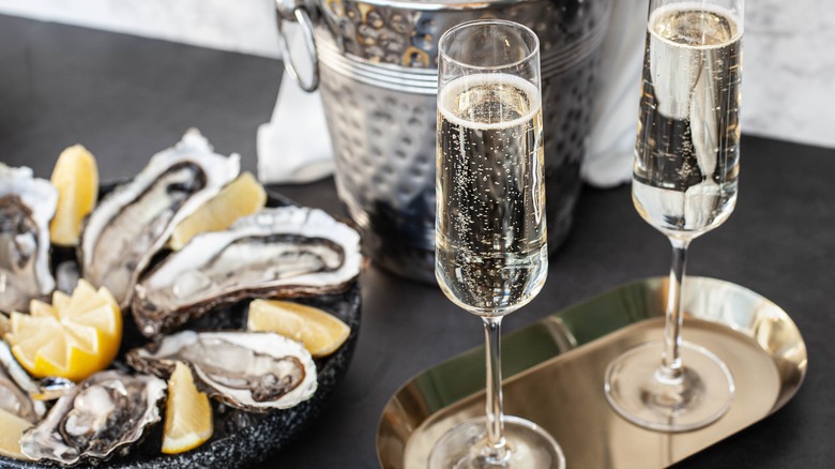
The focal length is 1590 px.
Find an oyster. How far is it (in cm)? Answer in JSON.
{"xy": [249, 267], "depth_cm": 83.7}
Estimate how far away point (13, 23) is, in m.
1.175
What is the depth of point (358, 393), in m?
0.820
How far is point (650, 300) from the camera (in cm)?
85.2
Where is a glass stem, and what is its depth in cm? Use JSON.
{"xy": [495, 394], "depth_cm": 74.2}
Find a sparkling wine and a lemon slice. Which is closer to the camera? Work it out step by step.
Sparkling wine: at (500, 209), depth ≈ 66.7 cm
Lemon slice: at (299, 324), depth ≈ 78.5 cm
Comparison: 66.7 < 78.5
Closer: sparkling wine
